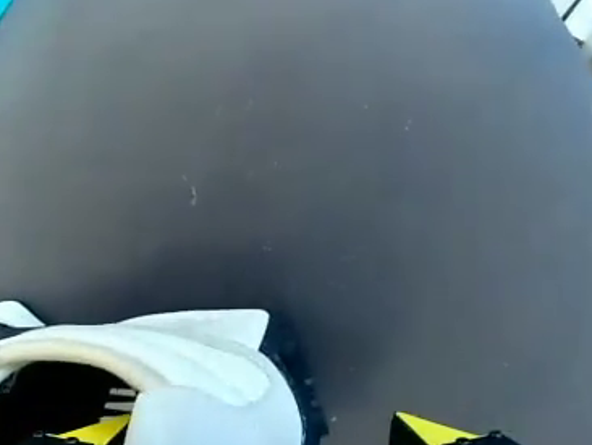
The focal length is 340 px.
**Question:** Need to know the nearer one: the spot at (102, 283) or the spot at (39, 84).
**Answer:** spot at (102, 283)

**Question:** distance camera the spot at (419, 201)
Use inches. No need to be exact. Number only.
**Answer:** 7

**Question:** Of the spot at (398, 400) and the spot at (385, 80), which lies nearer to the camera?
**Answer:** spot at (398, 400)

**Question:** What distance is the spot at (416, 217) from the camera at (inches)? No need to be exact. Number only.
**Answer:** 7

